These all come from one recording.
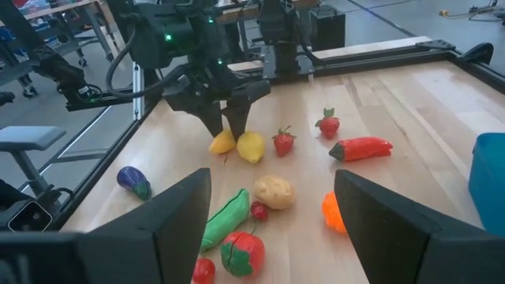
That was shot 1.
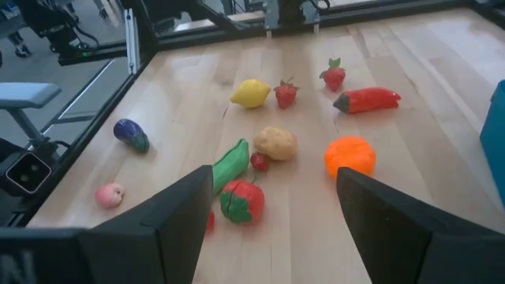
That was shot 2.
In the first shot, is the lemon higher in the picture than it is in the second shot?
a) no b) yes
a)
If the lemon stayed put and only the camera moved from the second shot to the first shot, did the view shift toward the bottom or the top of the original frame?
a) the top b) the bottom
a)
